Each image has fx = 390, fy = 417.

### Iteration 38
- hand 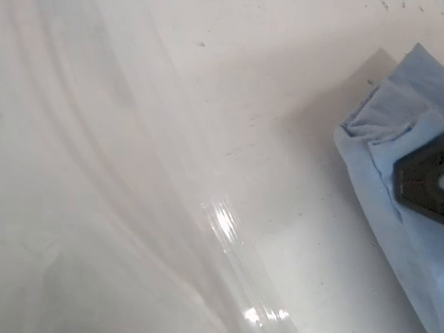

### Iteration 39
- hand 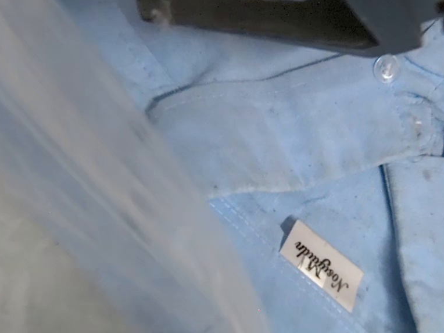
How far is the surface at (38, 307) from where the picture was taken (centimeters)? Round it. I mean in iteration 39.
The camera is separated from the surface at (38, 307) by 13 cm.
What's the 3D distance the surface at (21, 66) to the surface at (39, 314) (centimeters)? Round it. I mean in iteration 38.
distance from the surface at (21, 66) to the surface at (39, 314) is roughly 11 cm
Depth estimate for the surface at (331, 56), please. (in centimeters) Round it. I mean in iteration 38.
Measured from the camera, the surface at (331, 56) is 26 cm away.
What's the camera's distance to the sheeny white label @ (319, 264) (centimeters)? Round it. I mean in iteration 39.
Seen from the camera, the sheeny white label @ (319, 264) lies at a depth of 14 cm.
